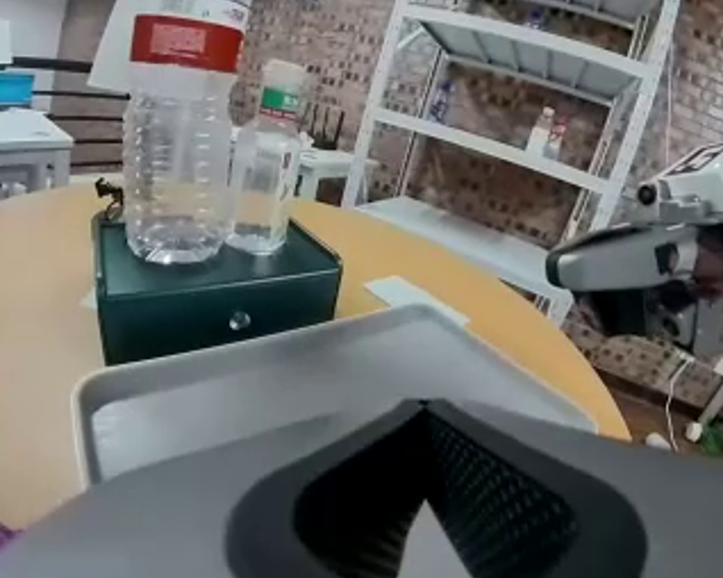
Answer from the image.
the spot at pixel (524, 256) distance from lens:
136.3 cm
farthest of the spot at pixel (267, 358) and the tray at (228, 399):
the spot at pixel (267, 358)
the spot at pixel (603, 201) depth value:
91.0 cm
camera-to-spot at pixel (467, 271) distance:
67.7 cm
